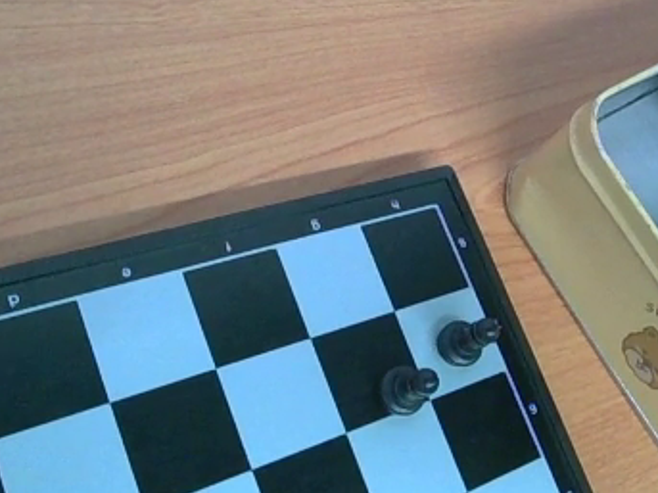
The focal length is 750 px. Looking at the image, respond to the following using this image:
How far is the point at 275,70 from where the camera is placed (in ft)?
0.95

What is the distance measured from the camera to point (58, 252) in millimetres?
239

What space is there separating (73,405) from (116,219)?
67 millimetres

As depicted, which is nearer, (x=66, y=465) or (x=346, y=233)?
(x=66, y=465)

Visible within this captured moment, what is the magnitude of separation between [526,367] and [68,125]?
6.95 inches

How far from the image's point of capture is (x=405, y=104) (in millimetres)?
304

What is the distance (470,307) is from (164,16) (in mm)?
155

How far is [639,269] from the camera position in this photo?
25.7cm

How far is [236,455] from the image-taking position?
216 millimetres

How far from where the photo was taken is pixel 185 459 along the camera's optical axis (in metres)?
0.21

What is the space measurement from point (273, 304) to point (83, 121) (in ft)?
0.30

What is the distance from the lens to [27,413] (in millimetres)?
203

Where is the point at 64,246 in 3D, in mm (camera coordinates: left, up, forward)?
(83, 0, 240)

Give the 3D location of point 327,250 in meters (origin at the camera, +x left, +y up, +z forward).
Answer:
(0.000, -0.002, 0.250)

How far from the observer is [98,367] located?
0.21 metres

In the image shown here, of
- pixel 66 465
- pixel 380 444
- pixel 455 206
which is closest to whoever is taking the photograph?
pixel 66 465

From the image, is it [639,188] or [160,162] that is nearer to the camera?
[160,162]

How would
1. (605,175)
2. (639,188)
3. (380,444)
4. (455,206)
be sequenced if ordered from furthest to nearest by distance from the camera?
(639,188), (455,206), (605,175), (380,444)

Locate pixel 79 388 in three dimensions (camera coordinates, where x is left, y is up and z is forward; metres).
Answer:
(0.069, -0.040, 0.210)

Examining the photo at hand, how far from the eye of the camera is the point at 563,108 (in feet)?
1.09

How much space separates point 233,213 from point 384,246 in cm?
5.3

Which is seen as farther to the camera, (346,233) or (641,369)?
(641,369)
